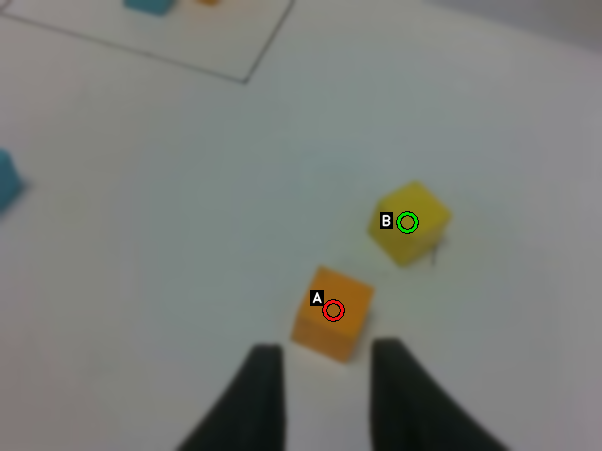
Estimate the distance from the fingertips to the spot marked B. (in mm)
301 millimeters
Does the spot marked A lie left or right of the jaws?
right
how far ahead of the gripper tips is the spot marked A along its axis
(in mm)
213 millimeters
